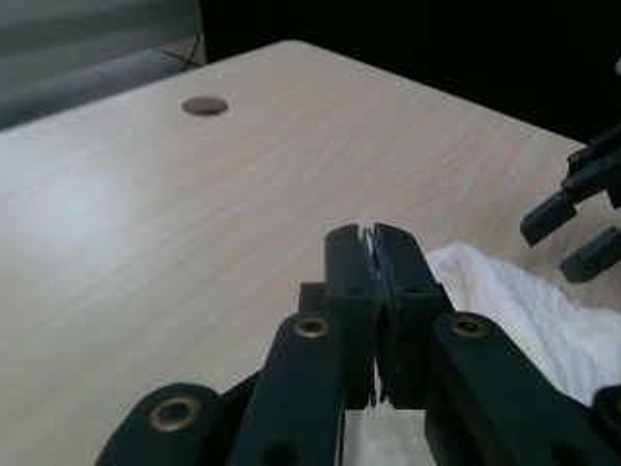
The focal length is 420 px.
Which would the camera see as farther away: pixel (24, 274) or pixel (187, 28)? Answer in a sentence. Comparing pixel (187, 28) and pixel (24, 274), the more distant object is pixel (187, 28).
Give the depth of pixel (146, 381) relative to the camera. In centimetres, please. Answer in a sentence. Relative to the camera, pixel (146, 381) sits at a depth of 22 cm.
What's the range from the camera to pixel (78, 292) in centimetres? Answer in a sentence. Along the camera's viewing axis, pixel (78, 292) is 26 cm out.
